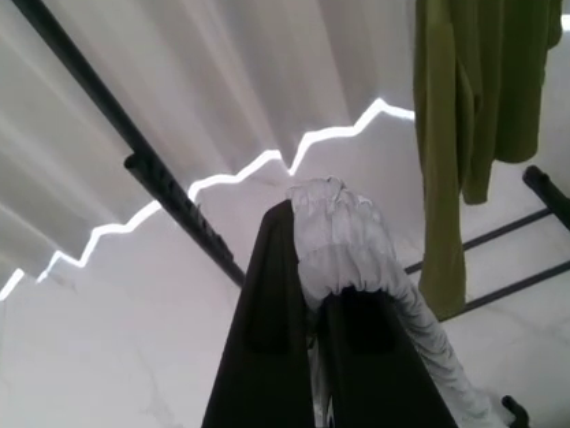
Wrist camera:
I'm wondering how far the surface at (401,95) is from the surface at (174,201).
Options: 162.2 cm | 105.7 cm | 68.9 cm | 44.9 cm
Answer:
105.7 cm
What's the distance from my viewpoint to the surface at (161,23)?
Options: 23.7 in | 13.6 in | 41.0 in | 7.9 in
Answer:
41.0 in
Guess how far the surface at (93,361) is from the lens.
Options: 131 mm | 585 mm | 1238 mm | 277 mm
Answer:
1238 mm
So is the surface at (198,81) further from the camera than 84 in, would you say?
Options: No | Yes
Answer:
No
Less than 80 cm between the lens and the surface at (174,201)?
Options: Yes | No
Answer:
Yes
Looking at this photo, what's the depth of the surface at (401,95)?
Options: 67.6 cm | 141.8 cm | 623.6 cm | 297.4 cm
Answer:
141.8 cm
